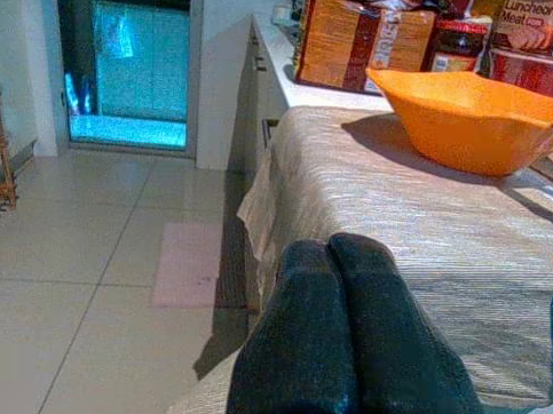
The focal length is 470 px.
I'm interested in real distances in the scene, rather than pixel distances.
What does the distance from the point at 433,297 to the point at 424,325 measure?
0.169 m

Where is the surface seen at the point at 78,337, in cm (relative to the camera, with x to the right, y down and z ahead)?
(-43.7, 29.1, 103.4)

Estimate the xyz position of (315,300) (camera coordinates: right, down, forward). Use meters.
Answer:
(0.006, 0.014, 0.069)

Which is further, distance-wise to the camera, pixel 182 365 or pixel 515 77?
pixel 182 365

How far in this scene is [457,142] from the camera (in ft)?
1.101

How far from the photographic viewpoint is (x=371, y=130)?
1.429 feet

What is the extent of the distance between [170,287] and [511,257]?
3.467 ft

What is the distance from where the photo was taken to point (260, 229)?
43.4 cm

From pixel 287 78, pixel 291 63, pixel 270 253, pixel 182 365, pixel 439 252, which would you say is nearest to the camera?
pixel 439 252

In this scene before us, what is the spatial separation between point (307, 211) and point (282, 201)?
0.258 feet

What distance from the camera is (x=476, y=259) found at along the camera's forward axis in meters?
0.232

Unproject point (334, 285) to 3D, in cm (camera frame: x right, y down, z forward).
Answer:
(0.9, 1.3, 7.4)

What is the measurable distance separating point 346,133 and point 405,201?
0.146 meters

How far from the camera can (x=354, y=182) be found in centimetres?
30.9

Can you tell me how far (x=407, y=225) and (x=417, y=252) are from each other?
0.030 meters

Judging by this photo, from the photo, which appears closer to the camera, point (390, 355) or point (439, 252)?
point (390, 355)

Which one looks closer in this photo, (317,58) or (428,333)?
(428,333)

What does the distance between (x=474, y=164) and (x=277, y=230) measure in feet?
0.527

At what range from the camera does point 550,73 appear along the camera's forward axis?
0.494 meters

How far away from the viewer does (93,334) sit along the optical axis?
1044 millimetres

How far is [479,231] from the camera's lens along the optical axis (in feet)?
0.857

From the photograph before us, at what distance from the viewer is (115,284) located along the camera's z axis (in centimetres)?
119.0

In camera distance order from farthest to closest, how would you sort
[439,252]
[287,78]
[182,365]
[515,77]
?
1. [182,365]
2. [287,78]
3. [515,77]
4. [439,252]
